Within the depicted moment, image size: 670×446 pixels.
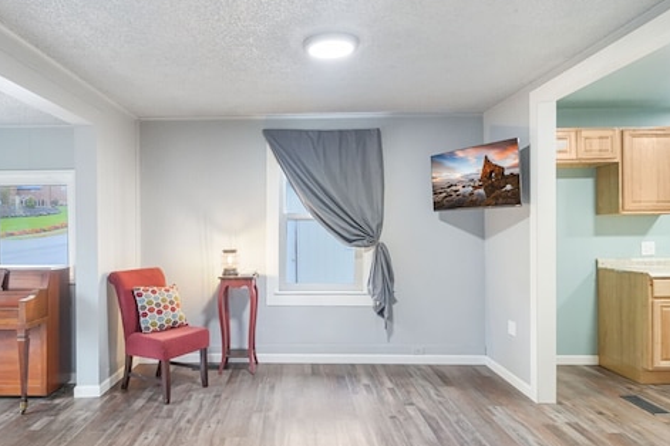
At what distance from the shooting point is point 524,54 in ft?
9.65

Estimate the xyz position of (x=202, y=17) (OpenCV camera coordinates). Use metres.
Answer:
(-0.70, -1.08, 2.19)

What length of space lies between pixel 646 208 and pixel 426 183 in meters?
1.91

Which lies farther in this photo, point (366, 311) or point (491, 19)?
point (366, 311)

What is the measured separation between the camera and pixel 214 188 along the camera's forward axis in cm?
420

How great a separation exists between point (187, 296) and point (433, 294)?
248cm

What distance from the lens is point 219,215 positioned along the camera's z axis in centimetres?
421

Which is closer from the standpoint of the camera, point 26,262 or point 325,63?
point 325,63

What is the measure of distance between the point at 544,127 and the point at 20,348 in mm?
4247

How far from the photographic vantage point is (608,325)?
428cm

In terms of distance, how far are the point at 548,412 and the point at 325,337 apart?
196 cm

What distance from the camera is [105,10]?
207 centimetres

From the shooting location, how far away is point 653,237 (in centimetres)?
442

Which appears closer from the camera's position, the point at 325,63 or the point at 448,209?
the point at 325,63

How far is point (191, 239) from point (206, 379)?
4.62ft

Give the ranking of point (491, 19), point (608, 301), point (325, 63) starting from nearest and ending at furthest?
point (491, 19) < point (325, 63) < point (608, 301)

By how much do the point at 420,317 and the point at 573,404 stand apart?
1.41m

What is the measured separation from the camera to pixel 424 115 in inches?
172

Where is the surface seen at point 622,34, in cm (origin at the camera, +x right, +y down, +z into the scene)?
(161, -106, 263)

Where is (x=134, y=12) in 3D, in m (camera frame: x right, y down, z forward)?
(-1.03, -1.08, 2.10)

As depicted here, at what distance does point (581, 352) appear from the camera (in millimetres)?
4408

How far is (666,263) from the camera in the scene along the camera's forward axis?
438 centimetres

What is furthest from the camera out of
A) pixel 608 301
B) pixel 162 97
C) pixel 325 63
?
pixel 608 301
